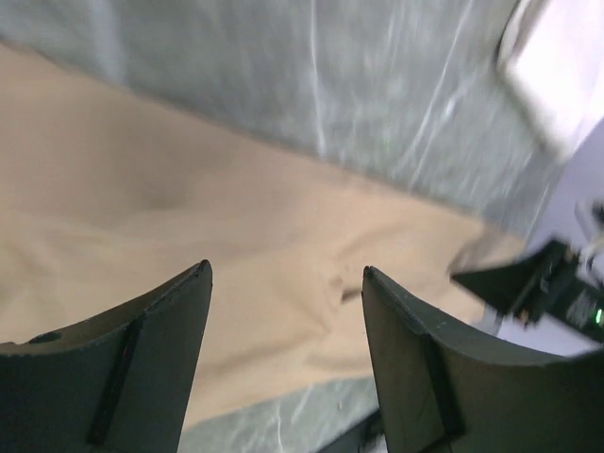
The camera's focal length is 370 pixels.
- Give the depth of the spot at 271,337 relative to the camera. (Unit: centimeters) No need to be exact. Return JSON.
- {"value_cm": 31}
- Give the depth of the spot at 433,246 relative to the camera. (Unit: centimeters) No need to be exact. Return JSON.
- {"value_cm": 42}
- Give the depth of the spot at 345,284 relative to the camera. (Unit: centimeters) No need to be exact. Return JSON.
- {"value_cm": 35}
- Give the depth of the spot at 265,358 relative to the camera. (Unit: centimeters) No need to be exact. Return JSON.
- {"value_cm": 32}
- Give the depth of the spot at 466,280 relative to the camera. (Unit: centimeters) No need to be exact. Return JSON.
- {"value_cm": 43}
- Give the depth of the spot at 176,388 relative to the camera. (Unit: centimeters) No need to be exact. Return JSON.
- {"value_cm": 11}
